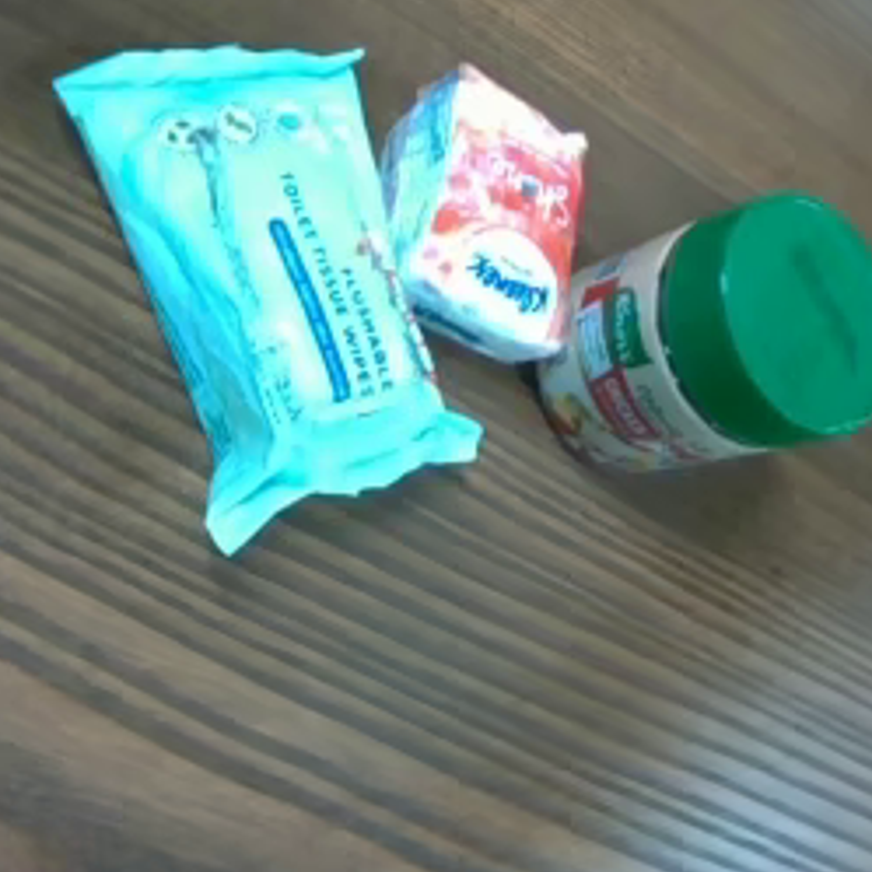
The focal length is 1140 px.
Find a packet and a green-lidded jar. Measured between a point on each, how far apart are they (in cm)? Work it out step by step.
Packet: pixel (478, 159), depth ≈ 31.8 cm
Green-lidded jar: pixel (726, 355), depth ≈ 28.4 cm
Gap in the image plane ≈ 8.1 cm
Depth gap = 31.8 - 28.4 = 3.4 cm
Distance = √(gap in the image plane² + depth gap²) = √(8.1² + 3.4²) = 8.8 cm
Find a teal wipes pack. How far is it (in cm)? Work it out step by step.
Location: (222, 127)
Edges: (200, 49), (353, 493)
Size in the image = √((353 - 200)² + (493 - 49)²) = 470 px
Physical size ≈ 12.0 cm
Depth = focal length × physical size / size in the image = 1140 × 12.0 / 470 = 29.1 cm
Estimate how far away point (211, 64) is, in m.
0.29
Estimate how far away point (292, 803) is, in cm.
28.0
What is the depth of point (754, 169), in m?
0.43
